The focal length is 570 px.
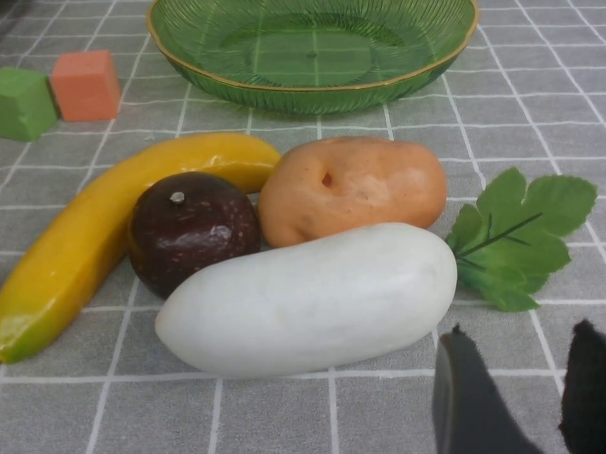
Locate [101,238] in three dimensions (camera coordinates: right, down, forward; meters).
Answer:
(-0.098, 0.005, 0.278)

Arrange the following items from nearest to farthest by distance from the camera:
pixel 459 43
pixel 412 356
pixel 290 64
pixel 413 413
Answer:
pixel 413 413
pixel 412 356
pixel 459 43
pixel 290 64

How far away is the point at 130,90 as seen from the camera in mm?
441

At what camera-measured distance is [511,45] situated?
486mm

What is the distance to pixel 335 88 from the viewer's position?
0.37 m

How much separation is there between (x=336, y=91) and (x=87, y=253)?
0.608 ft

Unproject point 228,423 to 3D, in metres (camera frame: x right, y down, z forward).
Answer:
(-0.030, 0.080, 0.233)

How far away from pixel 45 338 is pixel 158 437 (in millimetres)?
69

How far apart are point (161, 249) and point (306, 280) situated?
71mm

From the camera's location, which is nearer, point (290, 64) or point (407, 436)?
point (407, 436)

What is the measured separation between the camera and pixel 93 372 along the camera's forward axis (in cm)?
25.3

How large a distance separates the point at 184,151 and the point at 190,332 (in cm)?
13.1

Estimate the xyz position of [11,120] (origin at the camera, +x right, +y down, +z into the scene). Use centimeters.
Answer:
(-19.4, -7.1, 38.2)

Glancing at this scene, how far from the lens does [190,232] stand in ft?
0.81

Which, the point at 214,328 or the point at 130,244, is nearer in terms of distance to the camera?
the point at 214,328

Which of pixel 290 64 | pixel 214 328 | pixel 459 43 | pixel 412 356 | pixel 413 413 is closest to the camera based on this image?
pixel 214 328

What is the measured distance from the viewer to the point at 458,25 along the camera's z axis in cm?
43.7

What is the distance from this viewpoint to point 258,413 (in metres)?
0.24

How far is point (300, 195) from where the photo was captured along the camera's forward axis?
0.857ft

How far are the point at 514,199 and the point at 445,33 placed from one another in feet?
0.81

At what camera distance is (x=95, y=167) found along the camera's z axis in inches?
14.49

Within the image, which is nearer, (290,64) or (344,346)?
(344,346)

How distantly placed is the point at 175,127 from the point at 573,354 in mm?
339
